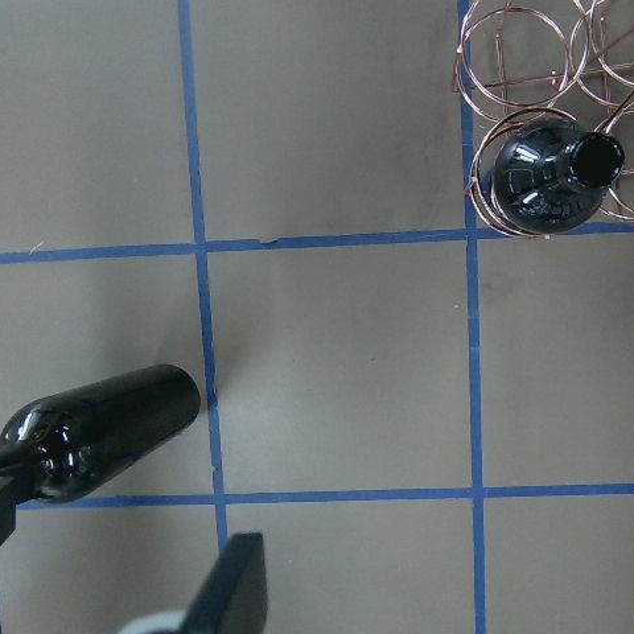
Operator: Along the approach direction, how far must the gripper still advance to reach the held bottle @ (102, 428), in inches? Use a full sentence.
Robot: Moving straight along its axis, the tool tip reaches the level of the held bottle @ (102, 428) after 10.0 in.
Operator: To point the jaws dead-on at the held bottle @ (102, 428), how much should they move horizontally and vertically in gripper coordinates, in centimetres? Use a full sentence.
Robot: The alignment correction needed for the held bottle @ (102, 428) in the gripper frame is 21.6 cm to the left and 4.1 cm down.
